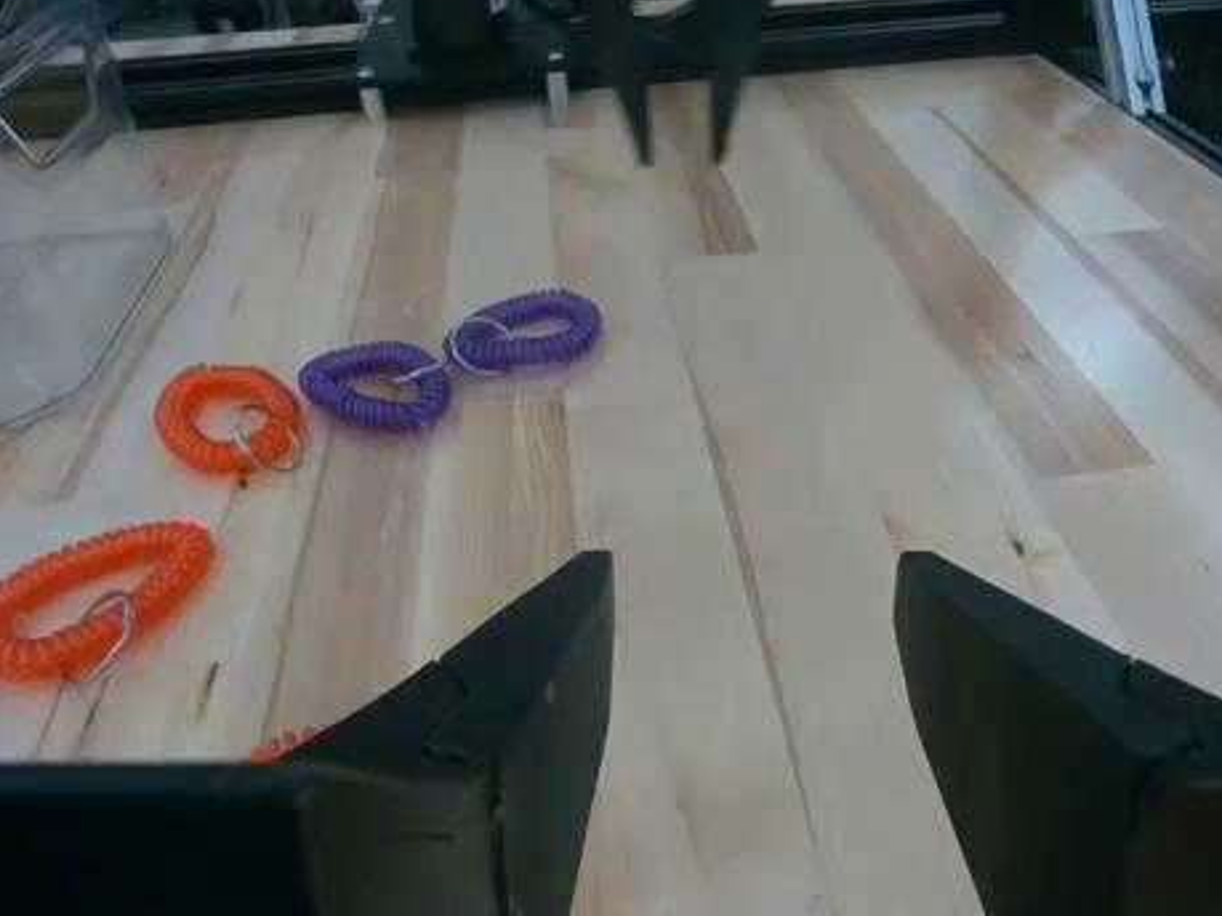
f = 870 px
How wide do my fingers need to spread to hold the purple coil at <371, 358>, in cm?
5.3 cm
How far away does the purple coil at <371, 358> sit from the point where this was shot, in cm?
31.2 cm
